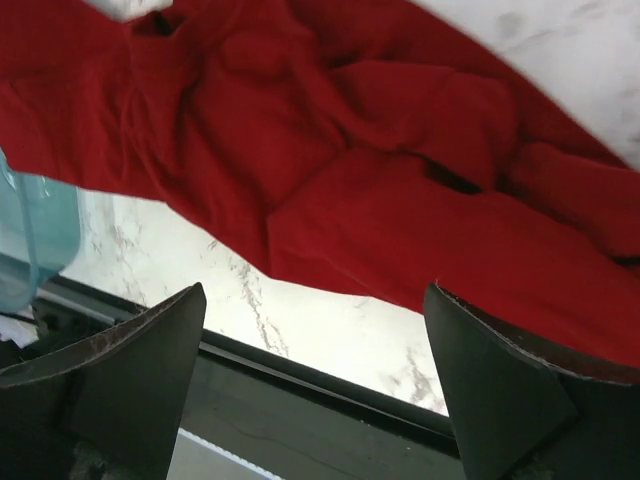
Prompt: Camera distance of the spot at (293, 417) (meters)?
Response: roughly 0.383 meters

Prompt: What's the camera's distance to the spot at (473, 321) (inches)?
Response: roughly 4.1 inches

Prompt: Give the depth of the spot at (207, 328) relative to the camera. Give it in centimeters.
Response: roughly 40.0 centimeters

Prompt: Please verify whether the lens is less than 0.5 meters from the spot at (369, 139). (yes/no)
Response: yes

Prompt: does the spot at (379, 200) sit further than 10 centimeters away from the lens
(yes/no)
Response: yes

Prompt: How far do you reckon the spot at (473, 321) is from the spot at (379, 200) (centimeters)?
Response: roughly 12.9 centimeters

